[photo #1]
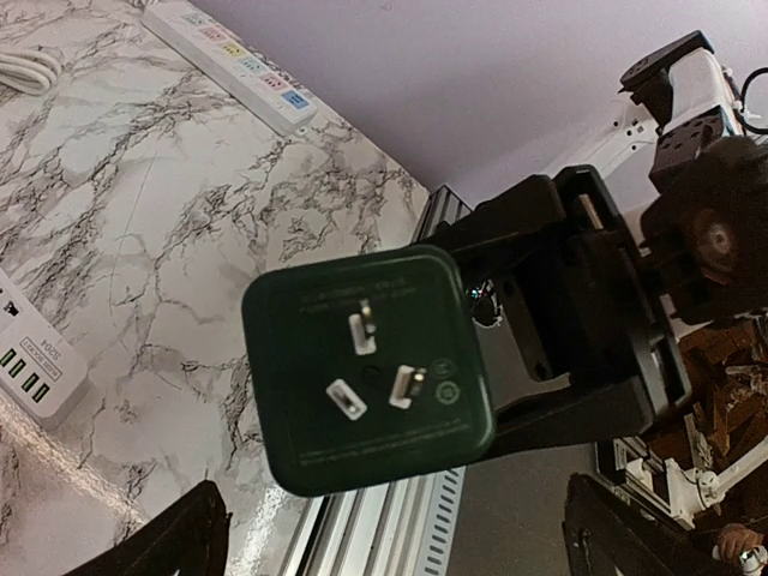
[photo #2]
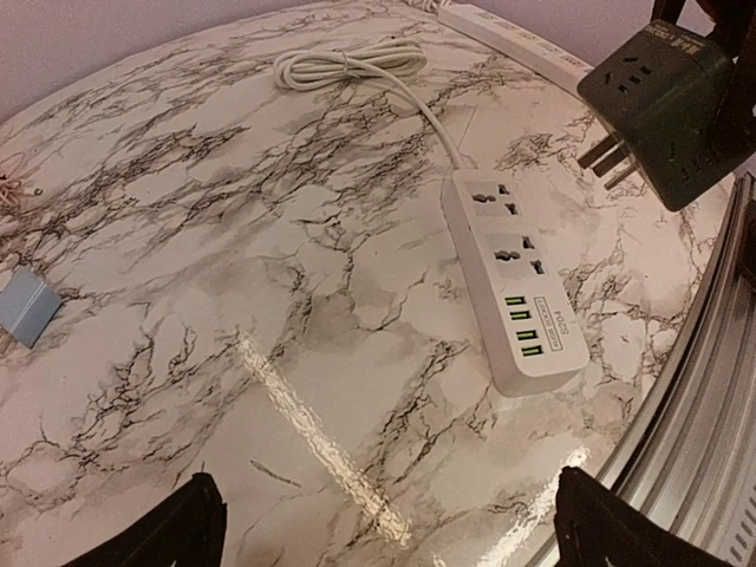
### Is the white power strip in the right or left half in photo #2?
right

